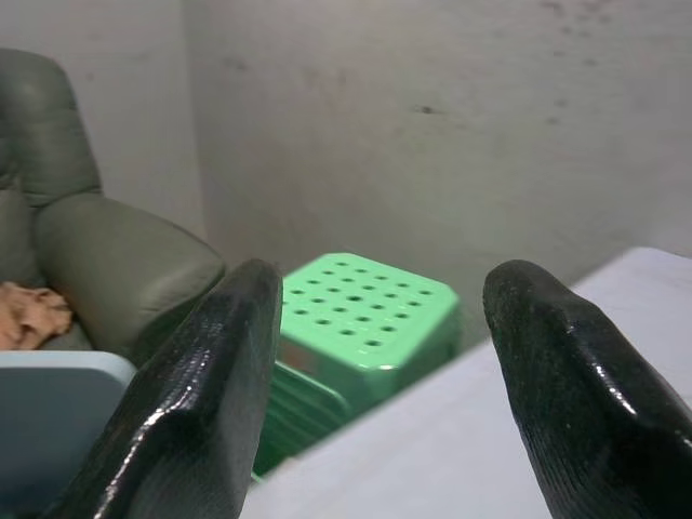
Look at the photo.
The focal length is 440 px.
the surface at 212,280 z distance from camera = 0.79 m
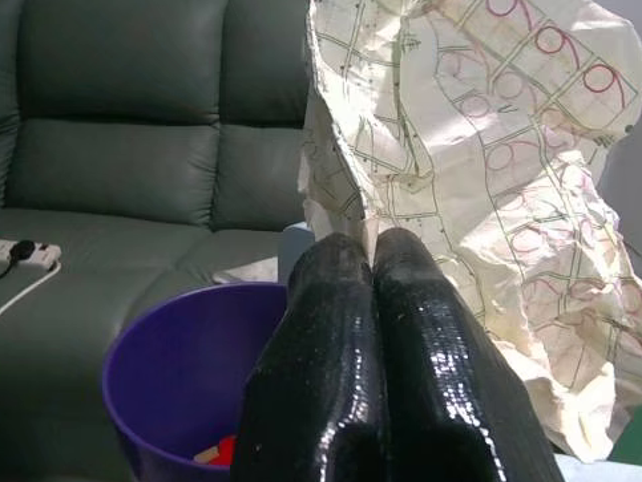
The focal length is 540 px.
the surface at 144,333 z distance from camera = 0.58 m
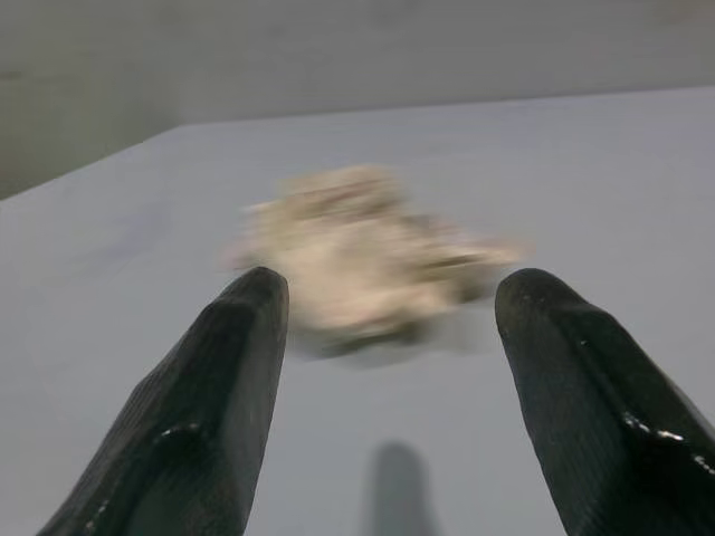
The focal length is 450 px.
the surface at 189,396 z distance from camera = 0.06 m
